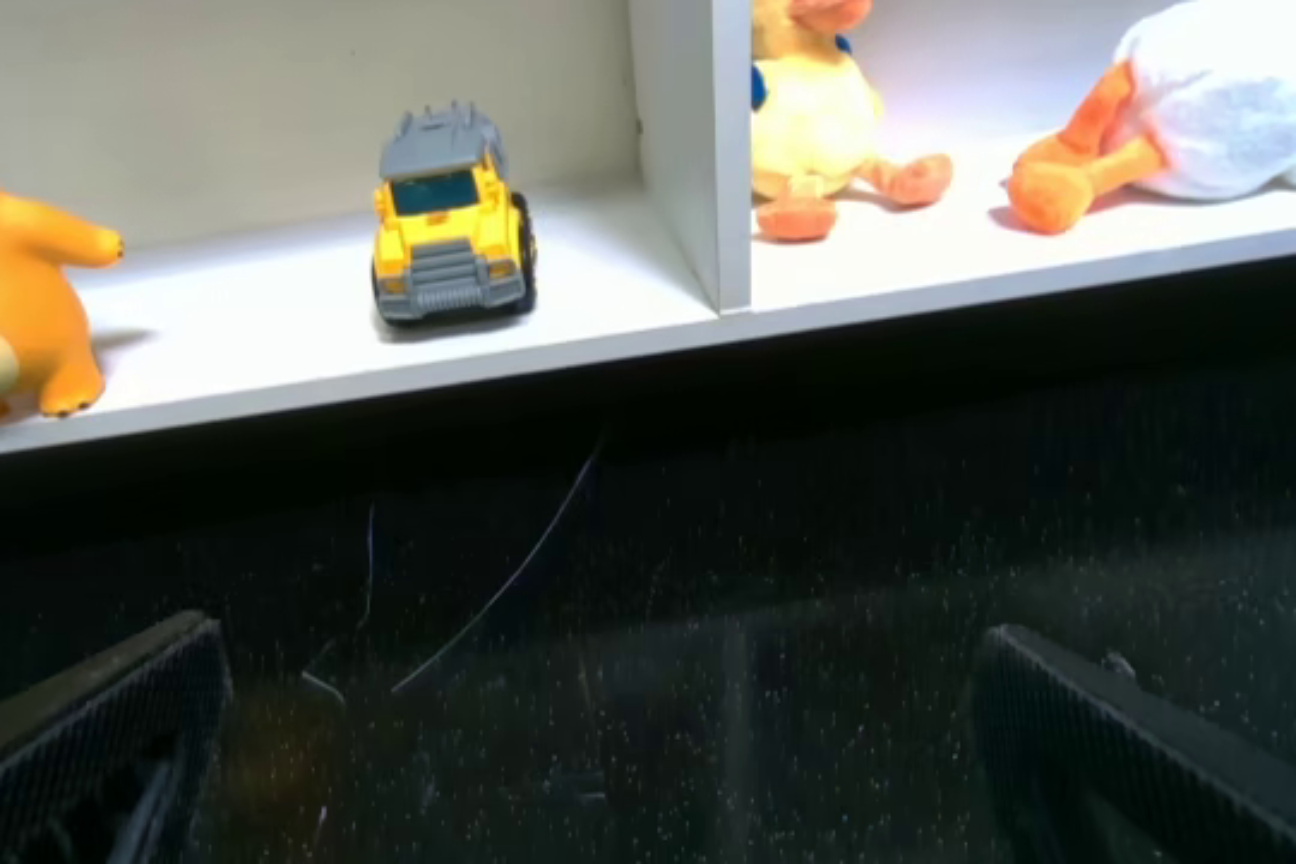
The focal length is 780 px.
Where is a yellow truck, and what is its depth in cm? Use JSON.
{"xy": [457, 231], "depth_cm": 29.0}
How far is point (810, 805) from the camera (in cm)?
23.2
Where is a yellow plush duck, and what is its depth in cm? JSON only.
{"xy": [814, 97], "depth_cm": 34.0}
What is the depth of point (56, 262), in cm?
29.0
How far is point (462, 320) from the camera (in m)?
0.32
